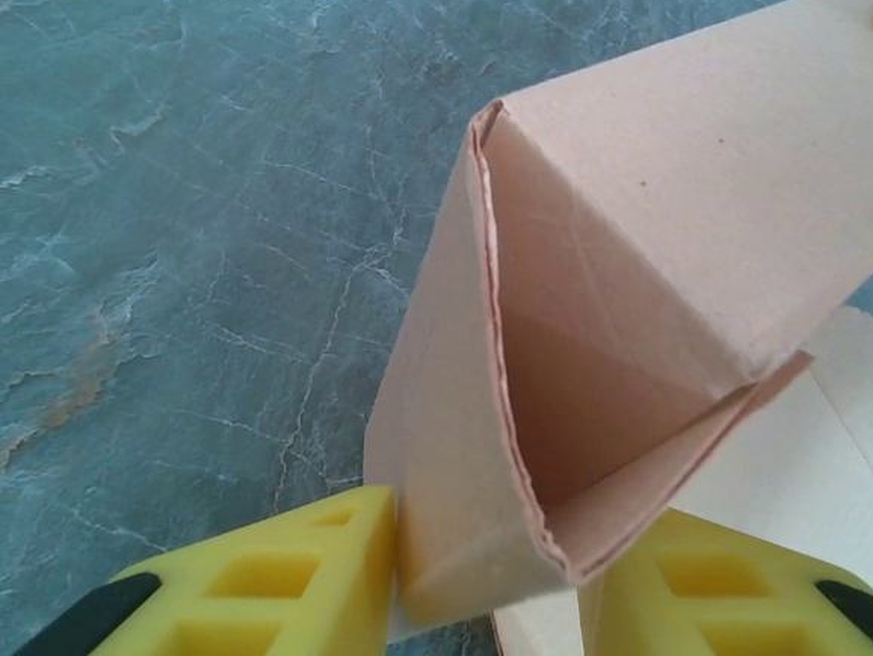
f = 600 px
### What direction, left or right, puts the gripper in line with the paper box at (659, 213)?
right

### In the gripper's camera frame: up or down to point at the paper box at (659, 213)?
up

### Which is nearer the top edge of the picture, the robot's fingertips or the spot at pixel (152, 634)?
the robot's fingertips

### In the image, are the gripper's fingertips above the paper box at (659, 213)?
no

